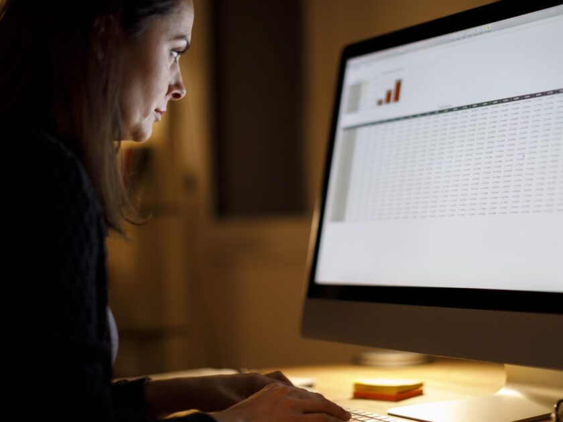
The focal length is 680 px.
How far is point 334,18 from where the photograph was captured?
2595 mm

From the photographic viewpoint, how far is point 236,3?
289 centimetres

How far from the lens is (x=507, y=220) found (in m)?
0.82

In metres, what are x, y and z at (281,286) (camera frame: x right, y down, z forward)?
(0.00, 0.30, 2.69)

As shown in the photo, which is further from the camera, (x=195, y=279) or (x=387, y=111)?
(x=195, y=279)

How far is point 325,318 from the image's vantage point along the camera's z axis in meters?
1.06

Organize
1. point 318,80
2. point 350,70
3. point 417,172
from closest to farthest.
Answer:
point 417,172 < point 350,70 < point 318,80

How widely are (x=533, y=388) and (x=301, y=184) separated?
197cm

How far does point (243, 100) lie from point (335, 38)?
0.51m

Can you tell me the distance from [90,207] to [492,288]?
18.6 inches

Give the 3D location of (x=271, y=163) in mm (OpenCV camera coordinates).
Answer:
(-43, -201, 2871)

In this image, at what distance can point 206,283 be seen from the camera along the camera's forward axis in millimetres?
2866

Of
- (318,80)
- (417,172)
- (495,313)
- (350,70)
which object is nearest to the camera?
(495,313)

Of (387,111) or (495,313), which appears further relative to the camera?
(387,111)

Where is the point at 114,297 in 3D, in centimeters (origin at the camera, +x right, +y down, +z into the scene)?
(-67, 35, 279)

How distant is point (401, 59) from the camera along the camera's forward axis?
1032 mm

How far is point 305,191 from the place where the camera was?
275 centimetres

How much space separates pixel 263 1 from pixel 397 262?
215 centimetres

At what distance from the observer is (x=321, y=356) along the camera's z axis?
2545mm

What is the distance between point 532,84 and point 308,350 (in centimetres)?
191

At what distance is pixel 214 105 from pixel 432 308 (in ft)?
6.85

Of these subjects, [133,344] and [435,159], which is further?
[133,344]

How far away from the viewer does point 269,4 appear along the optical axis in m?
2.86
